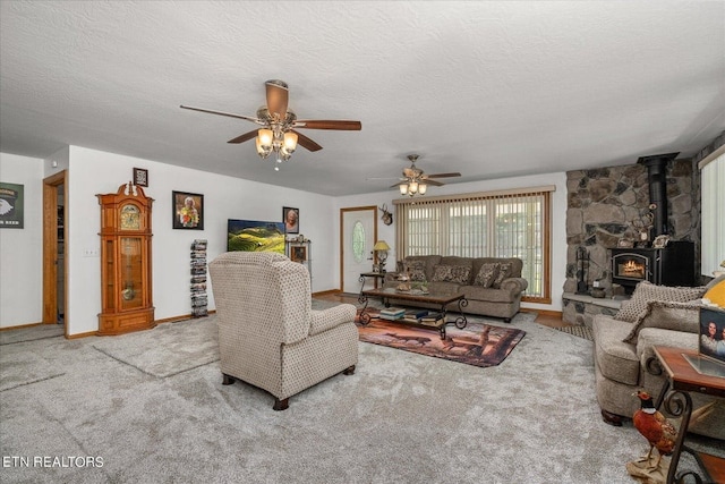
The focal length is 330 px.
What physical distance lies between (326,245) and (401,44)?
652 cm

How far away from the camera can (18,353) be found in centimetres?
367

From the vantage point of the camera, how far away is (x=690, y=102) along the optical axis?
2896mm

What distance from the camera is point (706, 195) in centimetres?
409

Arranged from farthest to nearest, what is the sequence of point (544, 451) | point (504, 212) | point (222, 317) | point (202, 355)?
point (504, 212)
point (202, 355)
point (222, 317)
point (544, 451)

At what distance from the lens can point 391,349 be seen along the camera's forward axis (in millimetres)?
3770

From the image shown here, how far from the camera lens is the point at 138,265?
473 centimetres

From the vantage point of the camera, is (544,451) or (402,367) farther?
(402,367)

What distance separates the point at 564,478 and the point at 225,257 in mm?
2592

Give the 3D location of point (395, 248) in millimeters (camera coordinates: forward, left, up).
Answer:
(7535, -752, -153)

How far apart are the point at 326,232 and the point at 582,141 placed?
18.6ft

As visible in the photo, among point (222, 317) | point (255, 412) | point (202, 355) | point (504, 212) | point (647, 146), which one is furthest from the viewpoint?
point (504, 212)

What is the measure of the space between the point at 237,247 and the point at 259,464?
454 cm

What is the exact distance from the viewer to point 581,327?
4883mm

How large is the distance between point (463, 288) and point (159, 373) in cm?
431

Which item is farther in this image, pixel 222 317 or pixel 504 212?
pixel 504 212

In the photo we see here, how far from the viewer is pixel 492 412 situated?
2.39 m

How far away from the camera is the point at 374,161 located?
16.2 feet

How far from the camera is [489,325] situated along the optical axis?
4.80 metres

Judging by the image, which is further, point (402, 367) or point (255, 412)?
point (402, 367)

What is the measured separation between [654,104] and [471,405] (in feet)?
9.93

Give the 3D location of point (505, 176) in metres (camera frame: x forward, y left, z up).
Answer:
(6.04, -2.59, 1.19)

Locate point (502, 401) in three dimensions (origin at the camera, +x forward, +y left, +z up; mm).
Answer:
(2537, -1061, -1211)
